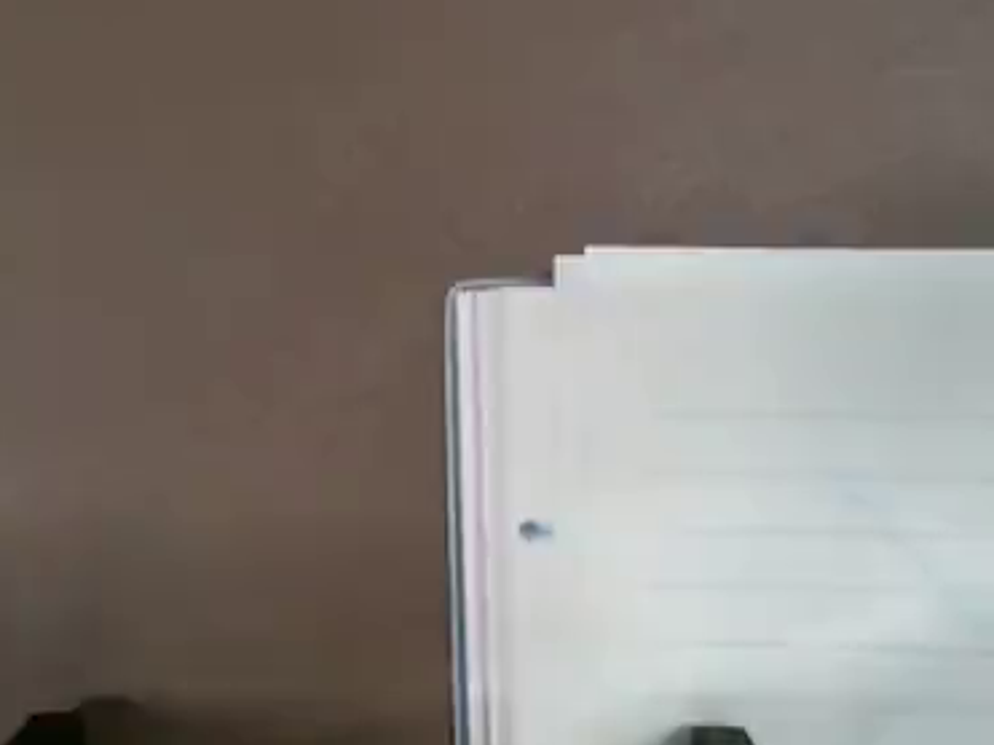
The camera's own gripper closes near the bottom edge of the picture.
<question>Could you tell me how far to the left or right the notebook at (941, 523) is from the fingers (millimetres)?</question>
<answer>Best guess: 76 millimetres right.</answer>
